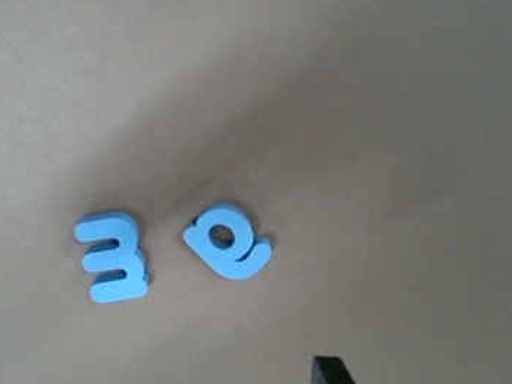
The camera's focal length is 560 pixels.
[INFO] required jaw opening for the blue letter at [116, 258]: 0.024 meters
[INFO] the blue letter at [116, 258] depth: 0.228 meters
